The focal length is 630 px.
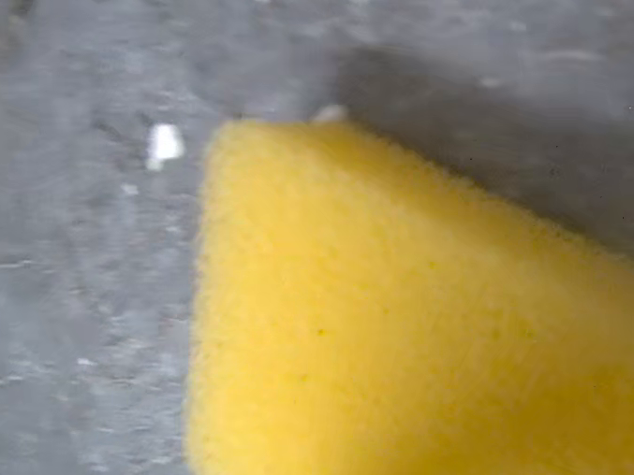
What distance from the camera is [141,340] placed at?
19.0cm

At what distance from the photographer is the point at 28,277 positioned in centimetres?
22.5

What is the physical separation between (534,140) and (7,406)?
0.717 feet

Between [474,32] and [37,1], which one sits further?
[37,1]

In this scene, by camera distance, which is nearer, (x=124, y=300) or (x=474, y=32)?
(x=474, y=32)

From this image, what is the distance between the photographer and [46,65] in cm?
19.5

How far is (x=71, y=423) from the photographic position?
0.743 ft

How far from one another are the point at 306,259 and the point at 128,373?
0.110m

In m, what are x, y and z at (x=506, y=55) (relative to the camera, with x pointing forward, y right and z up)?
(0.103, 0.031, 0.028)

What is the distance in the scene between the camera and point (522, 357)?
80mm

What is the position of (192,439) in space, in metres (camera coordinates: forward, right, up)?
(0.183, -0.032, -0.052)

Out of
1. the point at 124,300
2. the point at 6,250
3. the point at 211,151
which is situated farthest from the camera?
the point at 6,250

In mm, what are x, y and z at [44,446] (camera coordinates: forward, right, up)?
(243, -88, -69)

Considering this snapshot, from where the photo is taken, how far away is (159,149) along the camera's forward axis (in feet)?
0.556

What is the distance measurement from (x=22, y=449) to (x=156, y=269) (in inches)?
4.58

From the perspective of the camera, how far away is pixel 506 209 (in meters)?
0.105

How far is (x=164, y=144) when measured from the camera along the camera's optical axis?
0.168m

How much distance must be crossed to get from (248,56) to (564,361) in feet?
0.308

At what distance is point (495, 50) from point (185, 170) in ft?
0.275

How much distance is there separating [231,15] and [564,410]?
0.104 m

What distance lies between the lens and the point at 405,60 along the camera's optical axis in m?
0.117

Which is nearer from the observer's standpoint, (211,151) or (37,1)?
(211,151)

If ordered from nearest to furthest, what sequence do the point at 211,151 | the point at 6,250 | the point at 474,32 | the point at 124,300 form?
the point at 474,32 → the point at 211,151 → the point at 124,300 → the point at 6,250
